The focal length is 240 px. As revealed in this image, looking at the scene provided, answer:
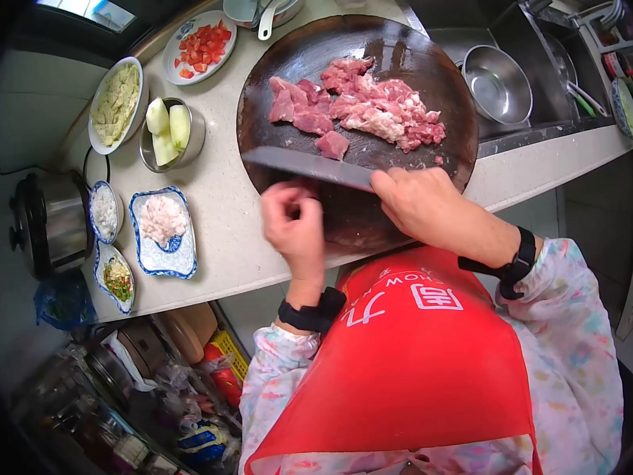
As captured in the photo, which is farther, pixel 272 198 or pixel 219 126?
pixel 219 126

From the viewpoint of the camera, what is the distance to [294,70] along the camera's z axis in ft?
1.005

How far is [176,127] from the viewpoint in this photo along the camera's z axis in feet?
1.142

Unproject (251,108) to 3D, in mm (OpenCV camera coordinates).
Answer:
(-104, -200, 330)

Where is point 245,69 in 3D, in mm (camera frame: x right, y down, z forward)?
(-134, -304, 352)

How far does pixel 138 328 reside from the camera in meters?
0.782

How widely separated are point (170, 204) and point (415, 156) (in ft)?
1.454

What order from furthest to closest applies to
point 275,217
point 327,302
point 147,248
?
point 147,248 > point 327,302 > point 275,217

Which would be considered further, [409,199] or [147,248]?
[147,248]

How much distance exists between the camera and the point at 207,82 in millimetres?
364

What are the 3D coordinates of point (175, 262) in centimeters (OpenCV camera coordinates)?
(-29.9, 5.5, 44.8)

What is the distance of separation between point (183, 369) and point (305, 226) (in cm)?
109.2

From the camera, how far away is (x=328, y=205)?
34.9 centimetres

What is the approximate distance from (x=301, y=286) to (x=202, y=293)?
28.6 centimetres

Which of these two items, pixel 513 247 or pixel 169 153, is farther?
pixel 169 153

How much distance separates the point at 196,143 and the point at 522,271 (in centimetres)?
52.6

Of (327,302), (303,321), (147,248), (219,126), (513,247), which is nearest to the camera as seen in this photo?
(513,247)

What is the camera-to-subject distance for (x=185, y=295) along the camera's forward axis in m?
0.482

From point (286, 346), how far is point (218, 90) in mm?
447

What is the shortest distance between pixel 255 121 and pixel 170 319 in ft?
3.541

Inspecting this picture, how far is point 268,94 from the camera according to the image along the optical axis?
0.320 meters

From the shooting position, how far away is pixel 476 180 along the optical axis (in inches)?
14.03

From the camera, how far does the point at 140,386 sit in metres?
0.680
